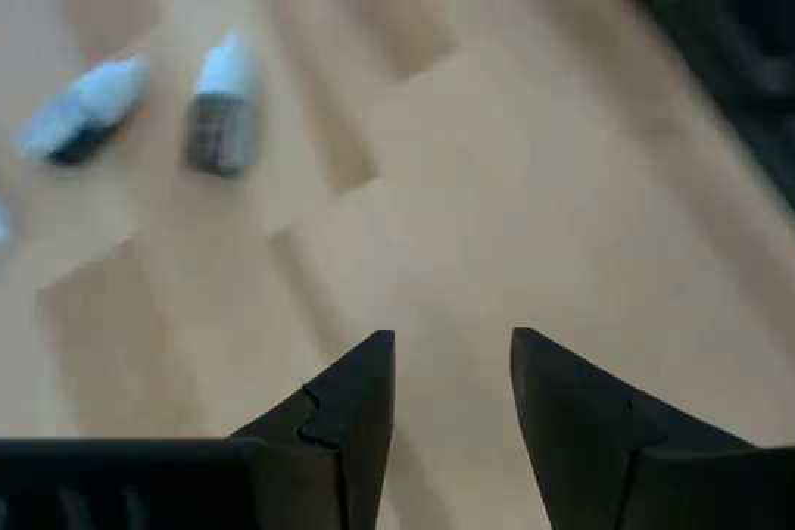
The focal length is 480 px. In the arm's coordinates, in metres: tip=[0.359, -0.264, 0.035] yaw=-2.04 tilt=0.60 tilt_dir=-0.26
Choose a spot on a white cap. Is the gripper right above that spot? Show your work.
White cap: pixel (227, 75)
Where the gripper would land: (463, 360)
Gap right in the image ≈ -0.074 m
Gap up in the image ≈ 0.090 m
Image right, in the arm's axes = (cos(yaw), sin(yaw)) = (cos(-2.04), sin(-2.04)) = (-0.452, -0.892)
Image up, in the arm's axes = (-sin(yaw), cos(yaw)) = (0.892, -0.452)
Move = gap right × image right + gap up × image up = -0.074 × (-0.452, -0.892) + 0.090 × (0.892, -0.452) = (0.114, 0.025) m
New position = tip + move = (0.359, -0.264) + (0.114, 0.025) = (0.473, -0.239) m
Distance to move = √(0.114² + 0.025²) = 0.117 m
Lined up (within 0.02 m)? 0.117 ≥ 0.02, so no
